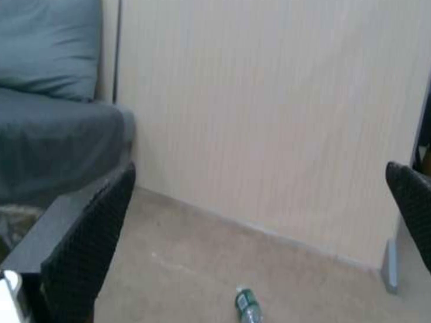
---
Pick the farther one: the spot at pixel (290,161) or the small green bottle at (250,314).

The spot at pixel (290,161)

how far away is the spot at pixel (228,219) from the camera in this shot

1.3 metres

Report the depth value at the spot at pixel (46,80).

1.2 metres

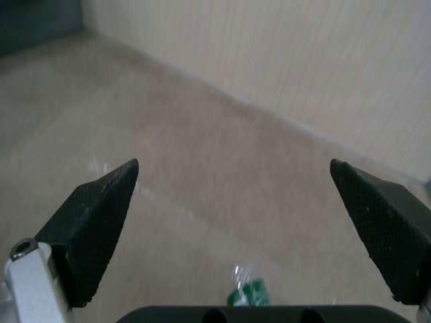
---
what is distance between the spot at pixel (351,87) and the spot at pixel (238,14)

0.3 metres

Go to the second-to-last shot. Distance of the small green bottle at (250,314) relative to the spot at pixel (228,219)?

0.6 metres

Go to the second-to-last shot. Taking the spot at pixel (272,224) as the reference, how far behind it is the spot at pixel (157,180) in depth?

0.2 metres

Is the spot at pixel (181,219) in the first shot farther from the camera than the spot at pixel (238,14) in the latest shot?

Yes

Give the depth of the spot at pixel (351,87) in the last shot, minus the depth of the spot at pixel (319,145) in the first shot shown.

-0.6 metres

